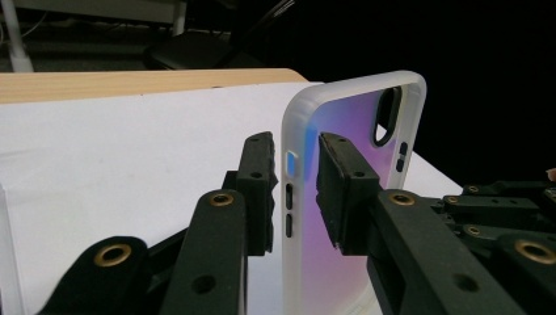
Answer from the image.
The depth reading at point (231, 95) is 0.457 meters.
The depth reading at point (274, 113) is 0.461 meters.
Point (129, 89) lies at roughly 0.397 meters from the camera.
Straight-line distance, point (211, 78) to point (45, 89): 0.242 meters.
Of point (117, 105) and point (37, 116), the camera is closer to point (37, 116).
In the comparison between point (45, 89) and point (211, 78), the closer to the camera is point (45, 89).
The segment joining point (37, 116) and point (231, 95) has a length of 0.247 meters.
